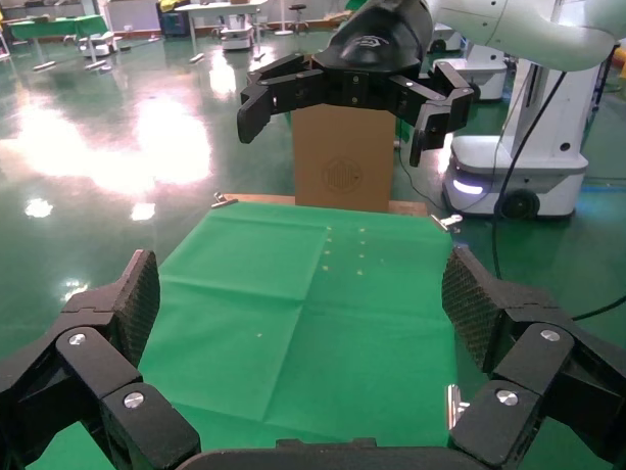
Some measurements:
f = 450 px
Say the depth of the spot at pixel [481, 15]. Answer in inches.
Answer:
21.4 in.
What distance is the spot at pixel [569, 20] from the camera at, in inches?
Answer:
21.8 in.
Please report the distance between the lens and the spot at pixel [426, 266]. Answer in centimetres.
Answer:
105.2 cm.
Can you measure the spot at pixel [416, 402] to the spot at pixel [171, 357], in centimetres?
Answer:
42.5 cm.
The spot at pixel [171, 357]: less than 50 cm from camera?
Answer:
No.
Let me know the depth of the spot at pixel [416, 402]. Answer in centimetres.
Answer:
73.7 cm.
